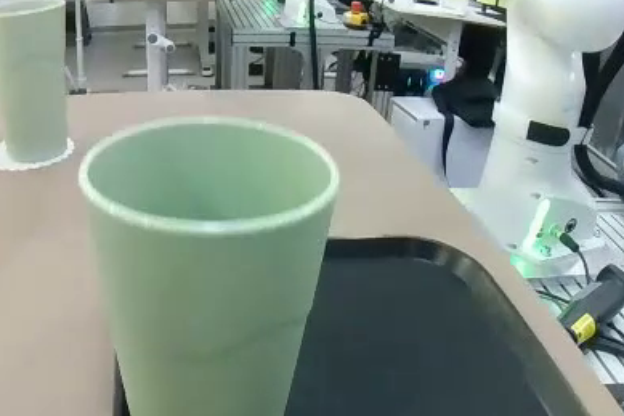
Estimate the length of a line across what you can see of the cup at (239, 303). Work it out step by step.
Real span ≈ 7.3 cm
Edge pixels: (112, 329), (314, 288)
Span in pixels = √((314 − 112)² + (329 − 288)²) = 206 px
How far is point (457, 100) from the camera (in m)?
2.037
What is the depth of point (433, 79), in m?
2.316
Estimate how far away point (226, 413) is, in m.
0.212
